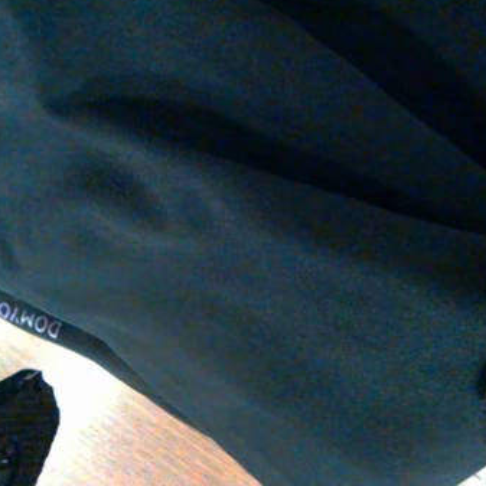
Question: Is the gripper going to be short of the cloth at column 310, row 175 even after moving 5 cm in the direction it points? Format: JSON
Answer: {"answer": false}

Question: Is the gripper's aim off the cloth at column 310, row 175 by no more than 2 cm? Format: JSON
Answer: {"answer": false}

